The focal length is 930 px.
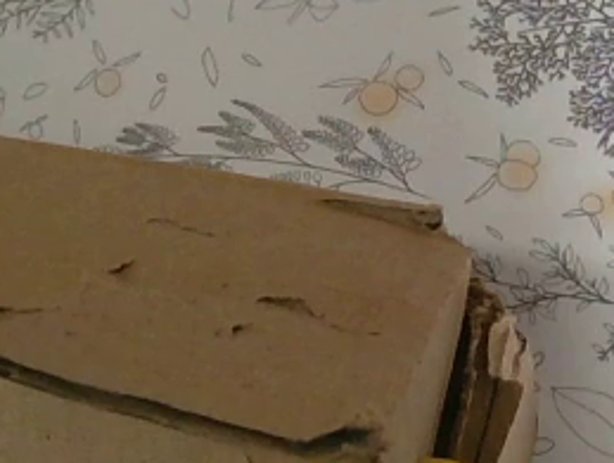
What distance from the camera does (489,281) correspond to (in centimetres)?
25.8

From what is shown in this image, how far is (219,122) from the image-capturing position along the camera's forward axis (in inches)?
11.38

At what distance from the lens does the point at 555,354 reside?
25.0 centimetres

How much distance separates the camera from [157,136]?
29.4 cm

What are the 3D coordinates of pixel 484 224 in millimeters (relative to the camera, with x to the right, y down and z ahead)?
(51, -2, 261)

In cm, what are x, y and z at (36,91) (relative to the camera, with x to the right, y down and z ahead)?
(-8.8, -4.6, 30.9)

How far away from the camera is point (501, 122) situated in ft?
0.868

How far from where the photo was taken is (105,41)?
1.003ft

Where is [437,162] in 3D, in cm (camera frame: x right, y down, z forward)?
(3.8, -2.0, 26.8)

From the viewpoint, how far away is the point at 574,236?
25.3cm

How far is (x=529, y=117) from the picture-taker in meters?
0.263

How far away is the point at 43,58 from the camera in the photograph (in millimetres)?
311
